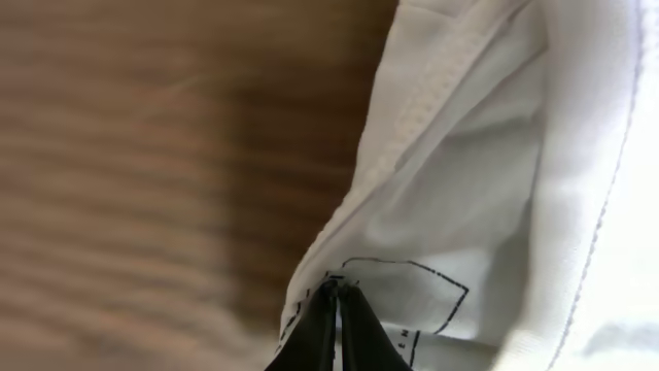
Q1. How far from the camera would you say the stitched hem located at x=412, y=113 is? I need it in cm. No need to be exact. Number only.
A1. 8

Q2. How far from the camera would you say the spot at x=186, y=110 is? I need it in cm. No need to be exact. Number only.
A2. 9

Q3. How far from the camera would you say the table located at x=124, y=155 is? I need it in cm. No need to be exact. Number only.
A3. 10

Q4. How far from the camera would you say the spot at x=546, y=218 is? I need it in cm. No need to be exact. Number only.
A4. 8

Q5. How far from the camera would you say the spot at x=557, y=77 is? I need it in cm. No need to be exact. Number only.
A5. 7

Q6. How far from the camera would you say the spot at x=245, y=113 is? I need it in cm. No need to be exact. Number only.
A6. 9

